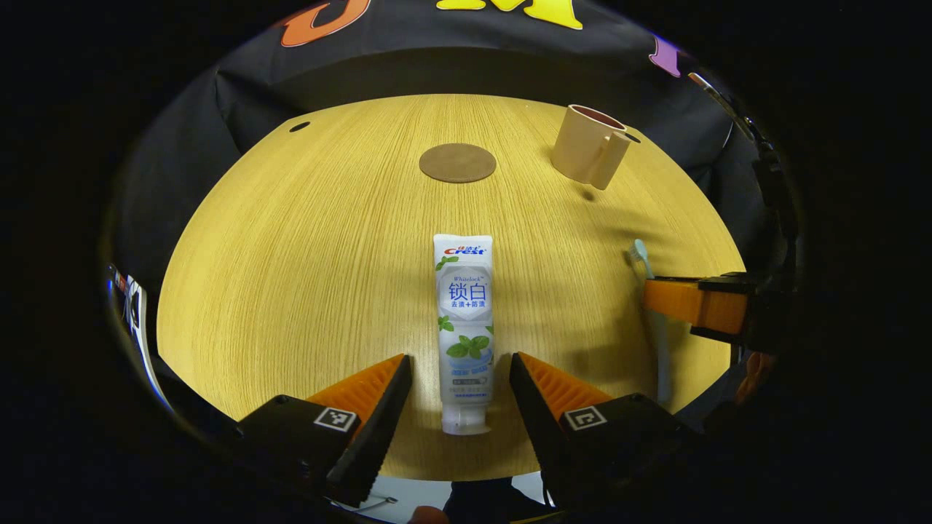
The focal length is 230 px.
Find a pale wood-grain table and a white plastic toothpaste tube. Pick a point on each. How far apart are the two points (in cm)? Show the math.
Pale wood-grain table: at (306, 255), depth ≈ 16.1 cm
White plastic toothpaste tube: at (464, 327), depth ≈ 11.9 cm
Difference in the image plane ≈ 14.2 cm
Depth difference = 16.1 − 11.9 = 4.2 cm
Total distance = √(difference in the image plane² + depth difference²) = √(14.2² + 4.2²) = 14.8 cm
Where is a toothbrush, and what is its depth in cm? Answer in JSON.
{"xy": [641, 255], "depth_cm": 15.9}
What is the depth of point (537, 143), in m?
0.271
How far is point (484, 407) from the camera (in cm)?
10.3
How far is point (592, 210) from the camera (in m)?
0.206
